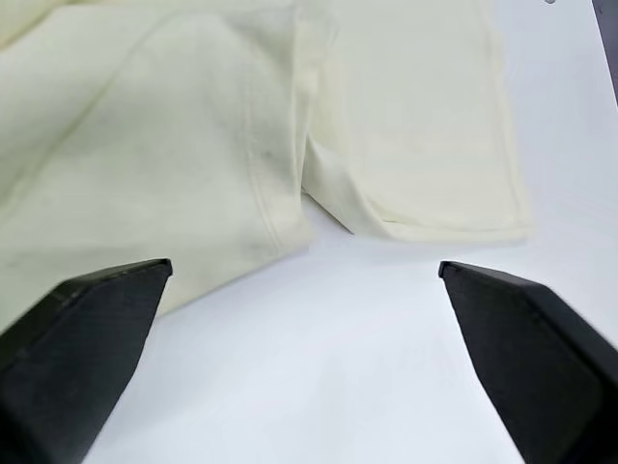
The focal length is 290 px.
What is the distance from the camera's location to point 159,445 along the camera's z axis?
131 mm

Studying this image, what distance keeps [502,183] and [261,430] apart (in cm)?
25.7

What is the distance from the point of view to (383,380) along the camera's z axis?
0.585 feet

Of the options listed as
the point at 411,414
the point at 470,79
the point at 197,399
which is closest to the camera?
the point at 197,399

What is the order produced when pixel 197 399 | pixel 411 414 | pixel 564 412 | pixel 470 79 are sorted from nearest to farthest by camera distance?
pixel 564 412 < pixel 197 399 < pixel 411 414 < pixel 470 79

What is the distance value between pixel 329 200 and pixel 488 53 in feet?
0.720

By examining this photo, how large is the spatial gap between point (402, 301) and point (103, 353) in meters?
0.164

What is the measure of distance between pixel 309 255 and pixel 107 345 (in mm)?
114

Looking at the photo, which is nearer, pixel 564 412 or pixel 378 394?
pixel 564 412

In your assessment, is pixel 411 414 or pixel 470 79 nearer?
pixel 411 414

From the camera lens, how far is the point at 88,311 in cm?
6.4

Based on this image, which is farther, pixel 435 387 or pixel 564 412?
pixel 435 387

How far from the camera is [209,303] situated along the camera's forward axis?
148mm

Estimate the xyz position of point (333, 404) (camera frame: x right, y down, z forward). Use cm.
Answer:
(1.4, 8.8, 16.5)

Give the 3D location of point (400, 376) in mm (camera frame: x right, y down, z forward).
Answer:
(57, 80, 183)

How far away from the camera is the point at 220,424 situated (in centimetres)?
14.3

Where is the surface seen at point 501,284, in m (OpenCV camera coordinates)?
(0.046, 0.009, 0.070)

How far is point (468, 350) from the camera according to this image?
0.276 feet

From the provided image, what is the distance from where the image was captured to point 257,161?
0.494 feet

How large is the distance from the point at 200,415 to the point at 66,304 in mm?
106

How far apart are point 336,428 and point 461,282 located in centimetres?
12.1

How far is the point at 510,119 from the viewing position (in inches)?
10.18

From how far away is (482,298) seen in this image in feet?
0.254
